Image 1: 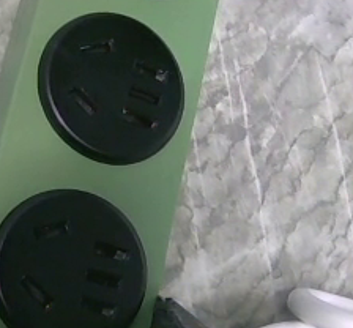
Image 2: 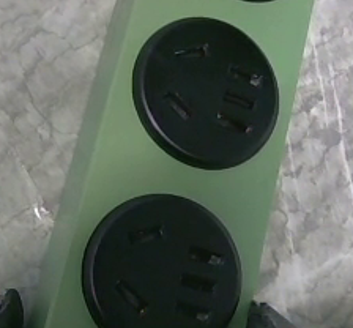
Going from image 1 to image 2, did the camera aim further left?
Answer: yes
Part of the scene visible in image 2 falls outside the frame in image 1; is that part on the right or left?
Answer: left
